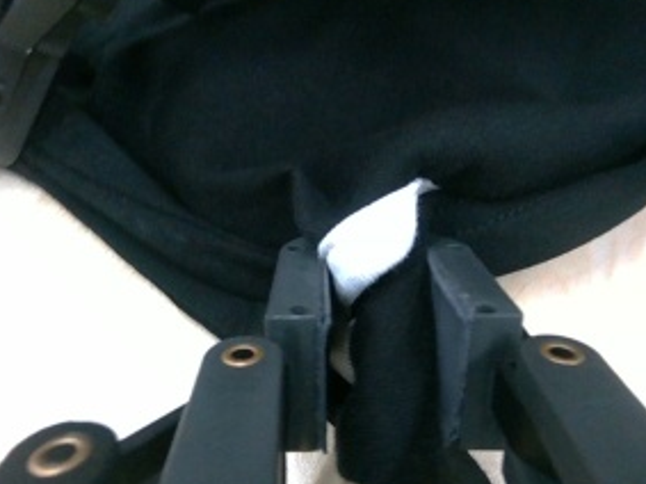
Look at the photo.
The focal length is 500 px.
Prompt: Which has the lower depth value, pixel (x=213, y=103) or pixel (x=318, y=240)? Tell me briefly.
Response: Pixel (x=318, y=240) is nearer the lens.

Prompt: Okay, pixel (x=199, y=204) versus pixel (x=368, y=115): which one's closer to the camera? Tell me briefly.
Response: Pixel (x=199, y=204) is closer.

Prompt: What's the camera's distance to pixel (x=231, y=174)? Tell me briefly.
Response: About 0.131 meters.

